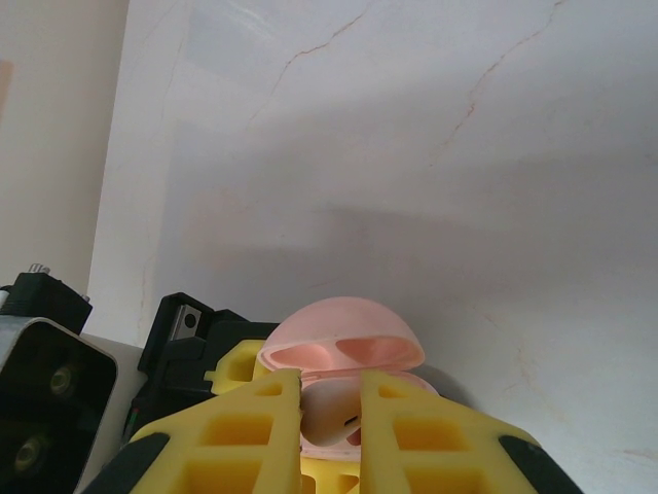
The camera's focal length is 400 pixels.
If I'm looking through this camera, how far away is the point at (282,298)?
Looks like 0.274m.
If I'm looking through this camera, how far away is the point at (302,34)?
Looks like 0.291m.
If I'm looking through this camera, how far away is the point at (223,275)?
Looks like 0.329m.
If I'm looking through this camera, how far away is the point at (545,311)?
Looks like 0.161m.
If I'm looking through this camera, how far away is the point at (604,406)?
Looks like 0.144m.
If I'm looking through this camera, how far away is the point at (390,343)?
Looks like 0.109m.
